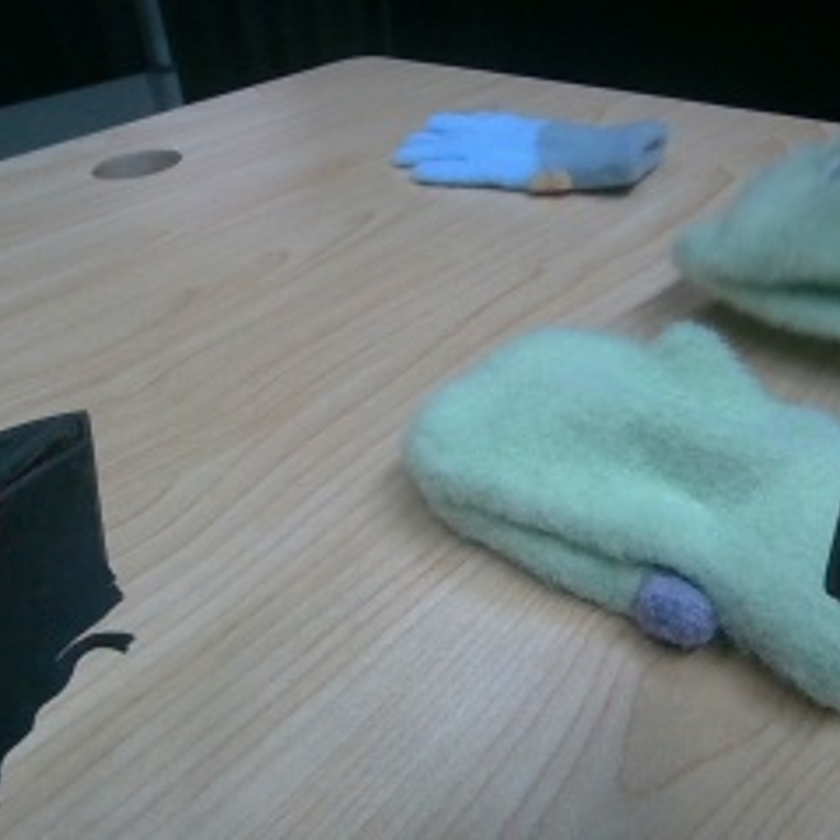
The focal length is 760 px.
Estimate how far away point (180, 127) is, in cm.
48.2
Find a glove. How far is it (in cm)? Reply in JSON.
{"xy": [474, 148], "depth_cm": 37.4}
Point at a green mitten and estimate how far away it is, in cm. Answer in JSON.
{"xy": [610, 456], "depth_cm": 16.4}
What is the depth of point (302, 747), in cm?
13.9
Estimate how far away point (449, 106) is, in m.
0.47
